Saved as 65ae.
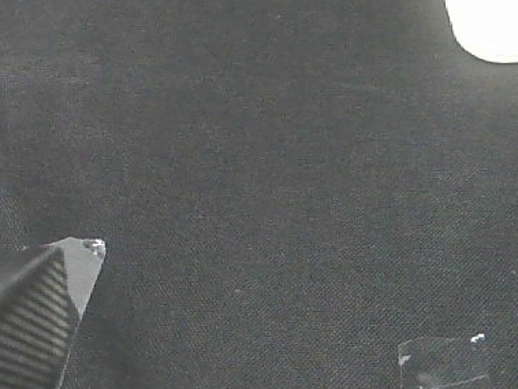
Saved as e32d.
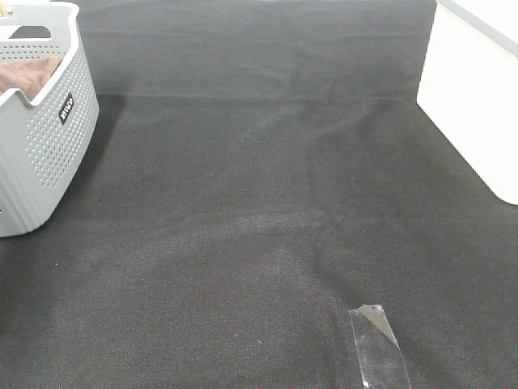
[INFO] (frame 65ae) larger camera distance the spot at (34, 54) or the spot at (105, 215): the spot at (34, 54)
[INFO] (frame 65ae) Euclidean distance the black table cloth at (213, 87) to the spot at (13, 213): 149 mm
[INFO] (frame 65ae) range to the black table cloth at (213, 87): 470 mm
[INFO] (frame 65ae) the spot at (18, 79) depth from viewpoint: 482 mm
